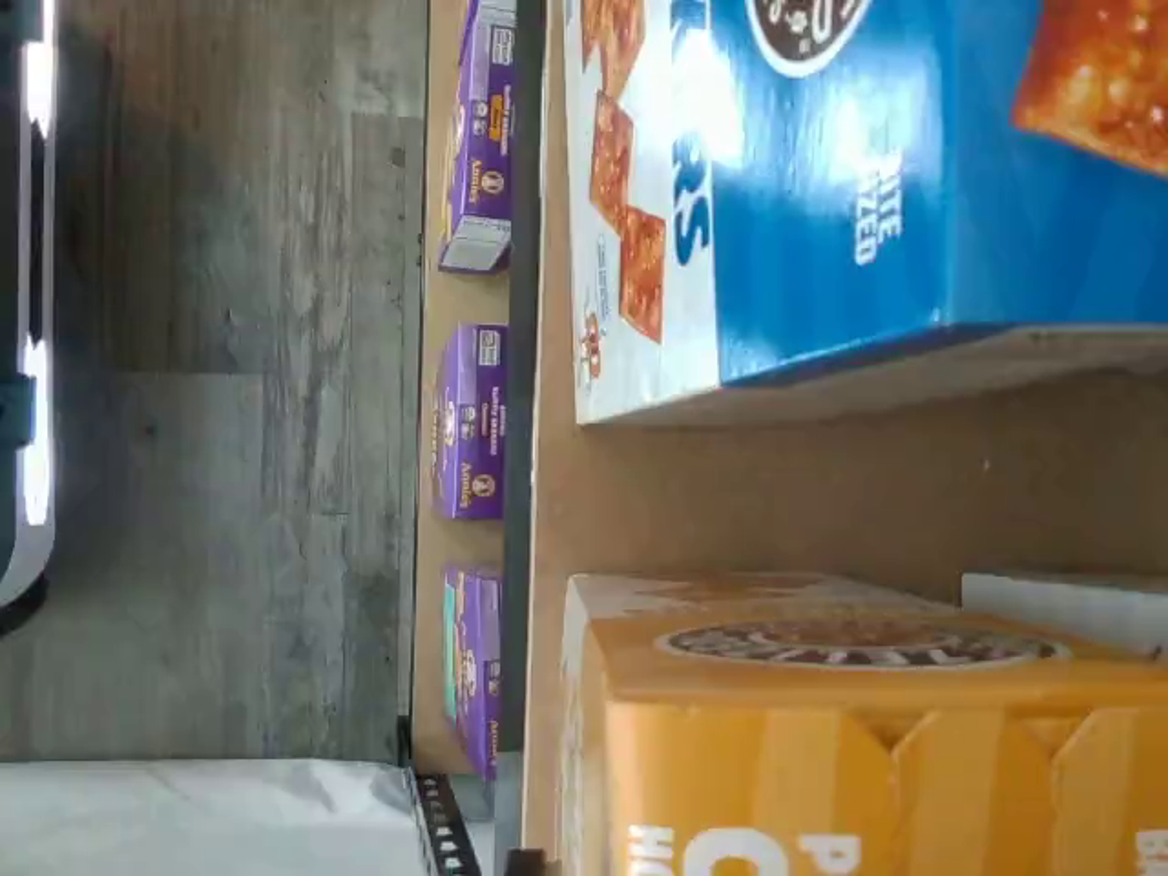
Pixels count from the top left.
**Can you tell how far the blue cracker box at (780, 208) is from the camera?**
Around 16.8 cm

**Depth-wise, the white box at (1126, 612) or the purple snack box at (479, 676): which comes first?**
The white box

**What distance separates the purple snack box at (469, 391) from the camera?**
Around 77.6 cm

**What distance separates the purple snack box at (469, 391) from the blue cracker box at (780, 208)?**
Around 62.0 cm

